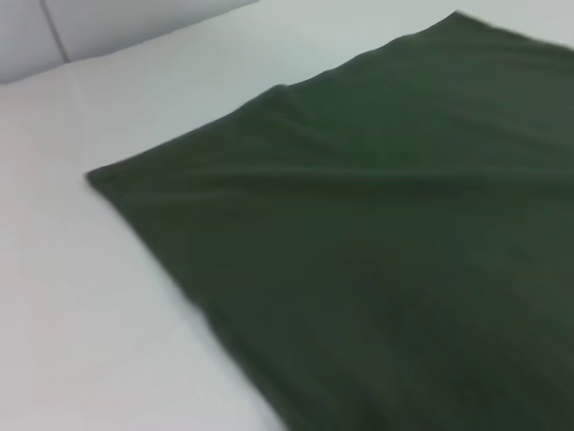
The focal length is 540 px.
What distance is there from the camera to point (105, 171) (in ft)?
1.826

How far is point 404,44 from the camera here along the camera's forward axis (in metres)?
0.688

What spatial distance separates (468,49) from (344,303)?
1.362ft

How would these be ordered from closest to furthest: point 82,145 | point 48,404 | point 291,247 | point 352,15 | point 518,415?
1. point 518,415
2. point 48,404
3. point 291,247
4. point 82,145
5. point 352,15

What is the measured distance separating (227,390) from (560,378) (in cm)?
19.3

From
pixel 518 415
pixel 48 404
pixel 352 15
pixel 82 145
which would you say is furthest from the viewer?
pixel 352 15

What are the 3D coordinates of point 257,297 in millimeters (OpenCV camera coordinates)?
(-16, 56, 392)

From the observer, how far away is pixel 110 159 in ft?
1.915

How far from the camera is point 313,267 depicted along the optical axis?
16.04 inches

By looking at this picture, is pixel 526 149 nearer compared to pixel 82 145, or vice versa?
pixel 526 149

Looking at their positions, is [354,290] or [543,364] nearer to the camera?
[543,364]

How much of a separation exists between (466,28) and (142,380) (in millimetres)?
582

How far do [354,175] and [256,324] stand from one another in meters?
0.180

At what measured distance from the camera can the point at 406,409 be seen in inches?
12.16

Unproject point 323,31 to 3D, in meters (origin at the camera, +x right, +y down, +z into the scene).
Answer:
(0.059, -0.260, 0.762)

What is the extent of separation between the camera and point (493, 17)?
2.334ft

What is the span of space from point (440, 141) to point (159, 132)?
0.304 meters

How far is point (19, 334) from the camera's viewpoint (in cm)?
40.5

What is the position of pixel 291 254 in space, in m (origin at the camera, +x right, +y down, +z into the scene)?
(0.009, 0.027, 0.422)

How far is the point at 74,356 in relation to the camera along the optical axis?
0.379 metres

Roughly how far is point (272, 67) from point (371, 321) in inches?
17.10

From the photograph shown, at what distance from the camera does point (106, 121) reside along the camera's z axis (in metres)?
0.656

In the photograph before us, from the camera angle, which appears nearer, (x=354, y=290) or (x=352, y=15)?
(x=354, y=290)
